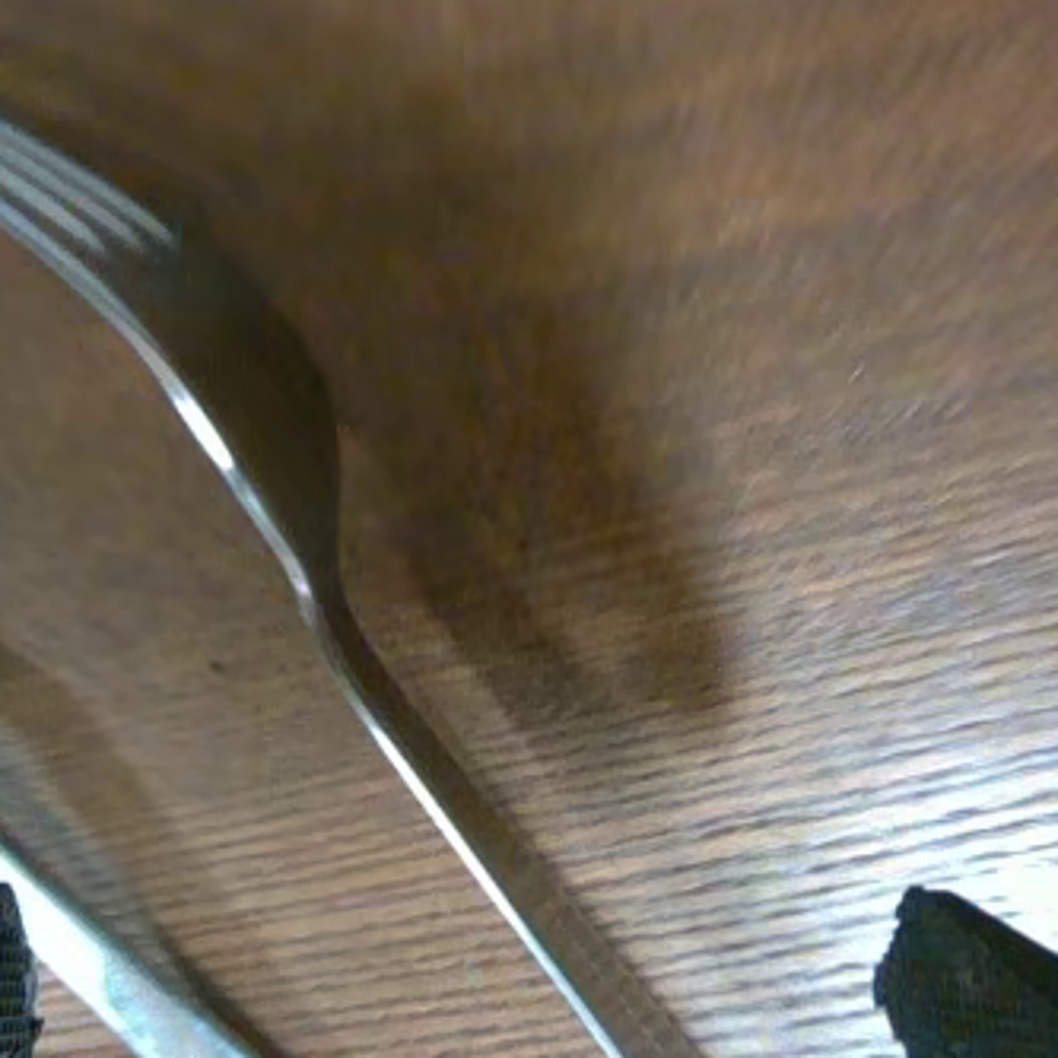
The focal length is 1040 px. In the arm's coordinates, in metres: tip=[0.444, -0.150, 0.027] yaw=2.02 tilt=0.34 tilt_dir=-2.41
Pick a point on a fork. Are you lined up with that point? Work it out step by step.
Fork: pixel (220, 347)
Where the gripper would land: (479, 818)
Gap right in the image ≈ -0.029 m
Gap up in the image ≈ 0.056 m
Image right, in the arm's axes = (cos(yaw), sin(yaw)) = (cos(2.02), sin(2.02)) = (-0.434, 0.901)
Image up, in the arm's axes = (-sin(yaw), cos(yaw)) = (-0.901, -0.434)
Move = gap right × image right + gap up × image up = -0.029 × (-0.434, 0.901) + 0.056 × (-0.901, -0.434) = (-0.038, -0.050) m
Goal = tip + move = (0.444, -0.150) + (-0.038, -0.050) = (0.406, -0.200) m
Length of the move = √((-0.038)² + (-0.050)²) = 0.063 m
Lined up (within 0.02 m)? 0.063 ≥ 0.02, so no
